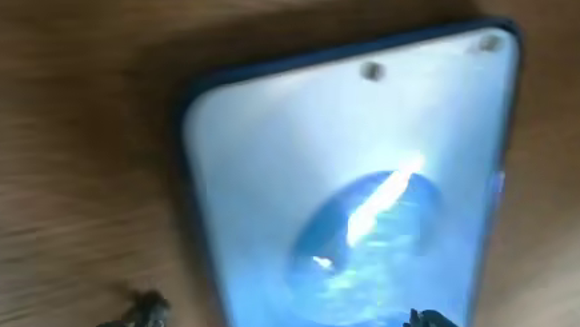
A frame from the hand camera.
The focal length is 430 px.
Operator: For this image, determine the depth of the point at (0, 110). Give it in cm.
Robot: The point at (0, 110) sits about 6.8 centimetres away.
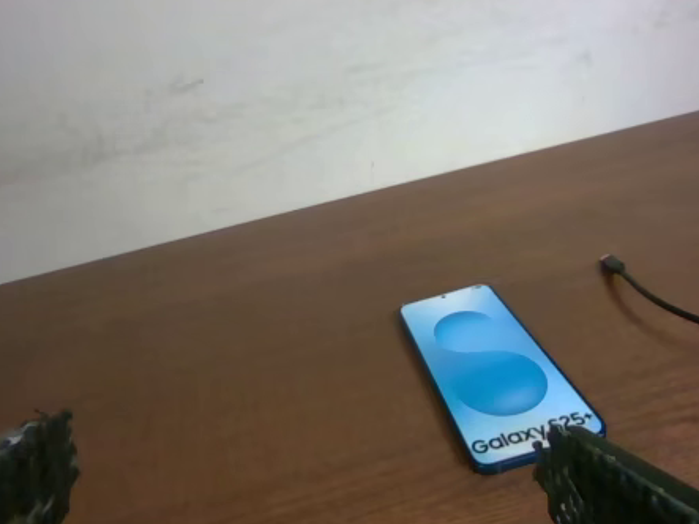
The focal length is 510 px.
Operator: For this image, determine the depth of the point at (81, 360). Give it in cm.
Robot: The point at (81, 360) sits about 43.0 centimetres away.
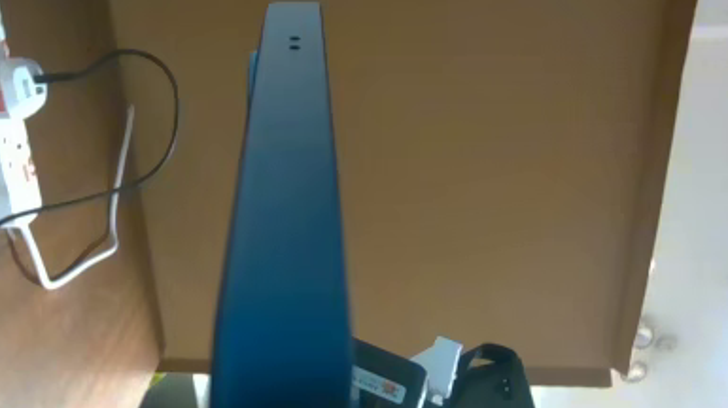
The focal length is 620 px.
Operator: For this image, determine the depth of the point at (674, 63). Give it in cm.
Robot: The point at (674, 63) sits about 90.4 centimetres away.
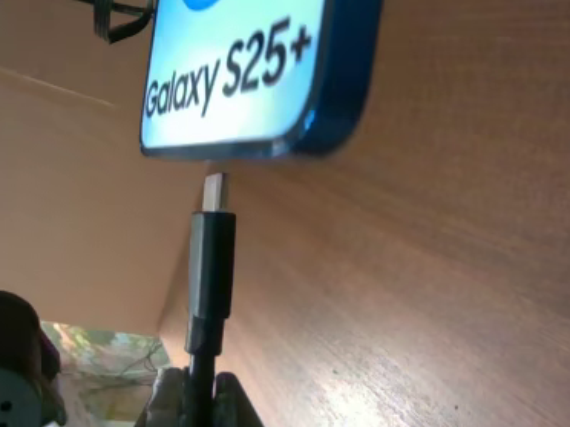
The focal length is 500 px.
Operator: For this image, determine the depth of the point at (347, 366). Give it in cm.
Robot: The point at (347, 366) sits about 48.5 centimetres away.
